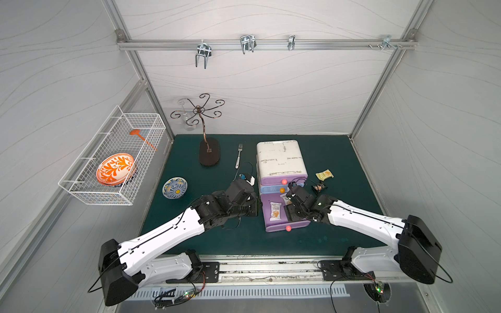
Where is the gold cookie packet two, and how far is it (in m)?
(322, 176), 1.031 m
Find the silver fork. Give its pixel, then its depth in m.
(240, 148), 1.162 m
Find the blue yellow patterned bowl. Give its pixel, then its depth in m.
(174, 187), 0.975 m
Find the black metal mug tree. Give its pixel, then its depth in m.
(209, 150), 1.129 m
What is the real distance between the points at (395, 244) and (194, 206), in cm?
49.4
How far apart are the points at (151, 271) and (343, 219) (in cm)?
53.3
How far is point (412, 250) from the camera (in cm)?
41.2
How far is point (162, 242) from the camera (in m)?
0.44
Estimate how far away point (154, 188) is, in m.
1.04
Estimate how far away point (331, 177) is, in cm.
103.4
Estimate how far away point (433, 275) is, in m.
0.42
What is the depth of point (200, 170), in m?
1.08
